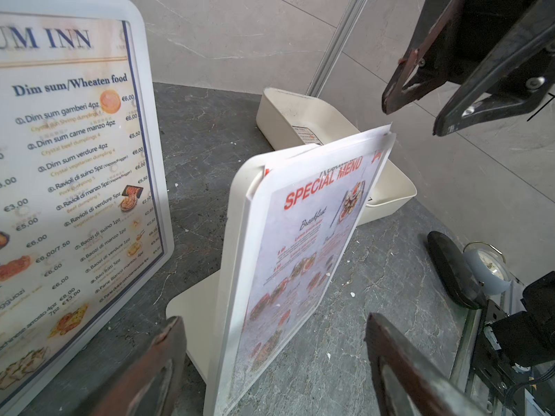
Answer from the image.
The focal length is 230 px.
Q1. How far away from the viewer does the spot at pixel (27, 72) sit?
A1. It's about 4.1 in away.

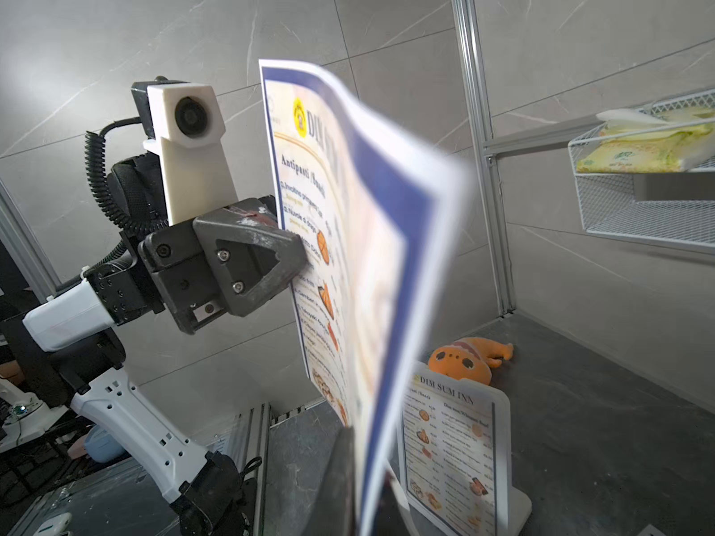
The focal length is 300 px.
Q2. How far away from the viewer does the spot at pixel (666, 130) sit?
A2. It's about 13.1 in away.

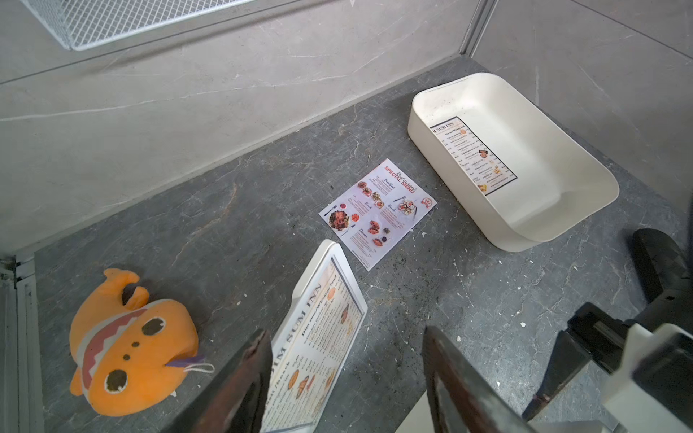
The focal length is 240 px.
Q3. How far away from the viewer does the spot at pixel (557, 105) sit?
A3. It's about 26.0 in away.

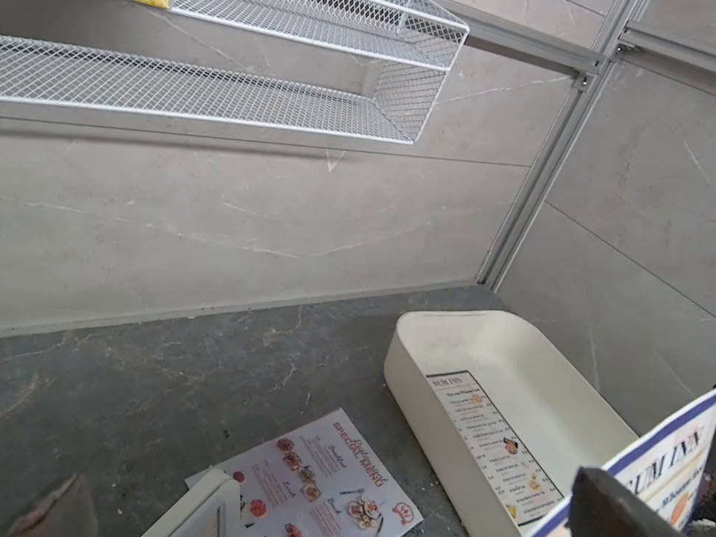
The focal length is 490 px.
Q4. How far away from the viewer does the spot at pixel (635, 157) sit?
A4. It's about 32.1 in away.

